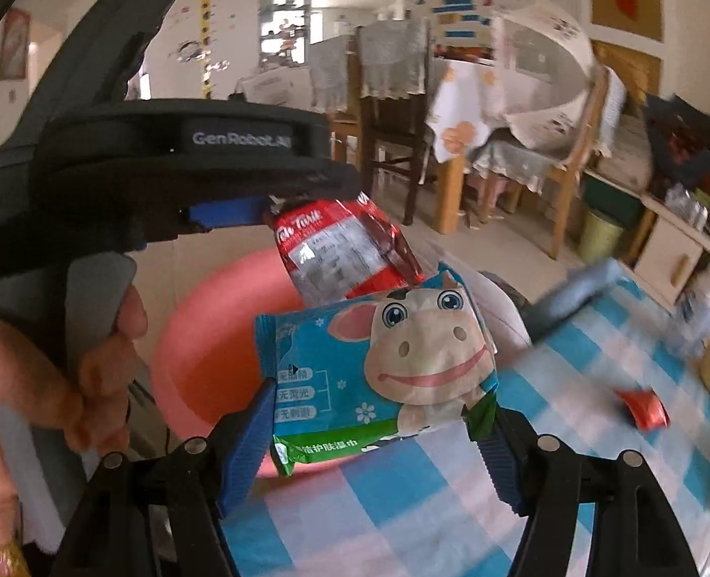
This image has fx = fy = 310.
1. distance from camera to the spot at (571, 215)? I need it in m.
Roughly 1.276 m
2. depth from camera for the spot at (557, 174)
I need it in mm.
Roughly 1027 mm
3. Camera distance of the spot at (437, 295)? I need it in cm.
Roughly 10.9 cm
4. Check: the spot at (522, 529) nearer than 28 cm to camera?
Yes
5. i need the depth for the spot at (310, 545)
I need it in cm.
Roughly 14.1 cm
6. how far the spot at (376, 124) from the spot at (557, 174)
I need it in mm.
Roughly 859 mm
